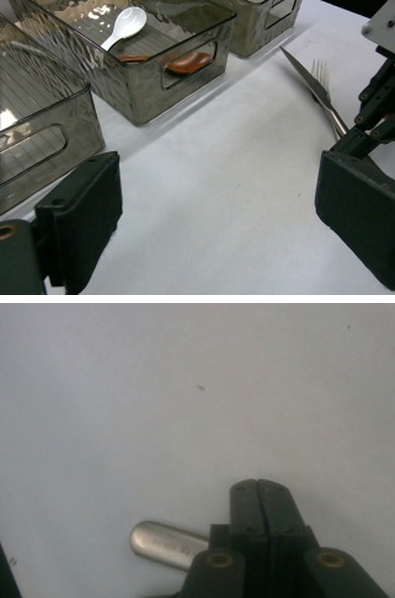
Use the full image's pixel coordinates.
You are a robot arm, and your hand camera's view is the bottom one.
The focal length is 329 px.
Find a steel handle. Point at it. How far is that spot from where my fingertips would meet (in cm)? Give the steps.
Where the fingertips would meet: at (253, 503), depth ≈ 11.2 cm
Steel handle: at (168, 546), depth ≈ 11.3 cm
Ahead = object depth − fingertip depth = 11.3 − 11.2 = 0.1 cm
Right of the fingertips ≈ -2.9 cm
Down from the fingertips ≈ 1.5 cm
Total distance = √(ahead² + right² + down²) = √(0.1² + (-2.9)² + 1.5²) = 3.3 cm
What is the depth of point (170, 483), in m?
0.12
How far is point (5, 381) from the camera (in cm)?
13.9
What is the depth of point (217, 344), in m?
0.13
